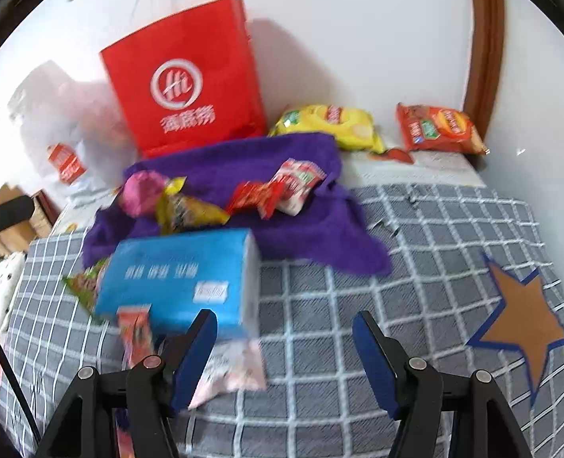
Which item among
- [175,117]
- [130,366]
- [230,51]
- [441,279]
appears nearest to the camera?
[130,366]

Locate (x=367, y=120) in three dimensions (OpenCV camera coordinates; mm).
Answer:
(150, -198, 389)

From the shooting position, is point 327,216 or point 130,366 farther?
point 327,216

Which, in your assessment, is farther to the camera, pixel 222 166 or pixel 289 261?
pixel 222 166

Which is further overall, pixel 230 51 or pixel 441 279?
pixel 230 51

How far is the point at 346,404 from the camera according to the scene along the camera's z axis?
151 mm

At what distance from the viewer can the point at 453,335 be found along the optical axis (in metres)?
0.167

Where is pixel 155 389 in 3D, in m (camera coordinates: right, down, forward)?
(-0.041, 0.050, 0.058)

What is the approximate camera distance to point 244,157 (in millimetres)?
378

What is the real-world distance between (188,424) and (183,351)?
0.145 m

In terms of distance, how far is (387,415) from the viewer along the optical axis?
0.449ft

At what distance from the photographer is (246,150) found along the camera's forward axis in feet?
1.230

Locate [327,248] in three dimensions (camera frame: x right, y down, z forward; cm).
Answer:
(4.3, 1.9, 22.9)

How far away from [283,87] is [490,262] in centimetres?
44.6

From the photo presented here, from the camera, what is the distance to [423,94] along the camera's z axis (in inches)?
15.92

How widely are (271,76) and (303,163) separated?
0.230m

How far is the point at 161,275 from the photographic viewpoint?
186 mm

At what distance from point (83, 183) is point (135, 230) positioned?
0.714ft

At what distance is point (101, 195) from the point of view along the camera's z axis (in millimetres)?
409

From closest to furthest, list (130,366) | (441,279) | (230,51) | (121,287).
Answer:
(130,366) → (121,287) → (441,279) → (230,51)

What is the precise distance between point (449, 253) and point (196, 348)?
0.269 metres

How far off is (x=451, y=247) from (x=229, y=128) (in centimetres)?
35.7

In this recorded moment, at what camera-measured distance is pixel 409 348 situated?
6.69 inches
